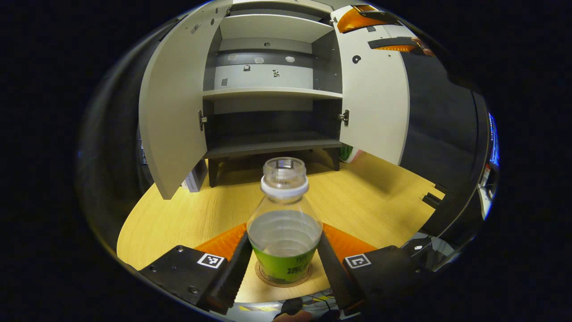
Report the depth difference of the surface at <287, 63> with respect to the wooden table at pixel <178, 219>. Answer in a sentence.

The gap is 10.5 inches.

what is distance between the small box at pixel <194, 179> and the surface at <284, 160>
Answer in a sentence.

That's roughly 14.5 inches.

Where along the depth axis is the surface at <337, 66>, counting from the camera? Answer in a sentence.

Its depth is about 15.1 inches.

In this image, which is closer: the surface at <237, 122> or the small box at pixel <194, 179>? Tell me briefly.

The small box at pixel <194, 179>, I think.

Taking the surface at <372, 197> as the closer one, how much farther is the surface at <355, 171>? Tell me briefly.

5.8 inches more distance.

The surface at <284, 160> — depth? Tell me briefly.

About 4.2 inches from the camera.

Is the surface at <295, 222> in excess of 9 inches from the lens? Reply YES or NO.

NO

